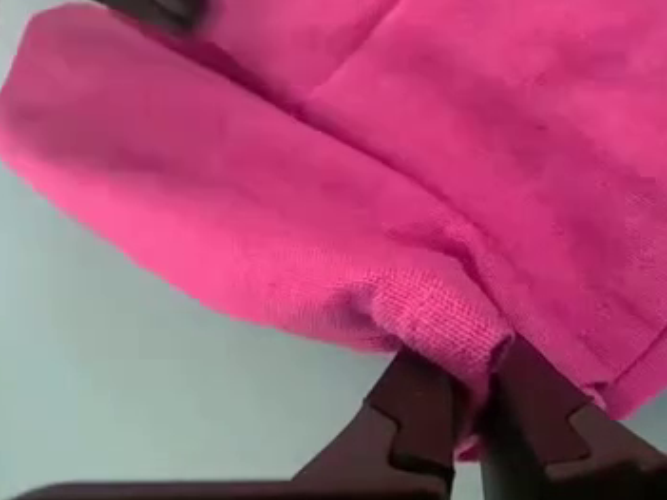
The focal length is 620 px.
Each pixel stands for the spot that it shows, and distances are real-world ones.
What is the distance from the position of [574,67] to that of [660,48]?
2.0 centimetres

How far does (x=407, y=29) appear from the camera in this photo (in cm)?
17.0

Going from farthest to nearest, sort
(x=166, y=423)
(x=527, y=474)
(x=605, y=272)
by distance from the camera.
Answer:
1. (x=166, y=423)
2. (x=605, y=272)
3. (x=527, y=474)

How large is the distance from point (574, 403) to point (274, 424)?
16.4 cm

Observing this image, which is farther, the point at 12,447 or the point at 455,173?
the point at 12,447

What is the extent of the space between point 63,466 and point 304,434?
127 mm

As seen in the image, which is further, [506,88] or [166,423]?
[166,423]

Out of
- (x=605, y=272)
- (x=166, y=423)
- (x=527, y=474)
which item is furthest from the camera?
(x=166, y=423)

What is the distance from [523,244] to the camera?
148 mm

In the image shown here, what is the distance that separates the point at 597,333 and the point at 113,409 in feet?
0.66

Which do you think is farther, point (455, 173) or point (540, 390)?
point (455, 173)

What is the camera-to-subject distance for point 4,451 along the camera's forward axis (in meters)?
0.30

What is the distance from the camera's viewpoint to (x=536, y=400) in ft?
0.24

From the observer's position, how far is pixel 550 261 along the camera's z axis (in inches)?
5.70

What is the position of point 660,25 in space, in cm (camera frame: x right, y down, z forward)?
(7.9, -5.4, 14.1)

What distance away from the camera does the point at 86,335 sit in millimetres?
276

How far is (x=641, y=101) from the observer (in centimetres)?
14.2

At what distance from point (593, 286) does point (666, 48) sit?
59 millimetres

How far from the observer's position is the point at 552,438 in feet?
0.21

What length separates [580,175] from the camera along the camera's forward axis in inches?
5.71

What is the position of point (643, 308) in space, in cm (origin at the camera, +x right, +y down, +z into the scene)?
(7.2, 1.4, 13.7)

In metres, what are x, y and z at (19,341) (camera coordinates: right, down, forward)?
(-0.146, 0.043, 0.301)

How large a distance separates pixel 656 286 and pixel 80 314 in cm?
23.4
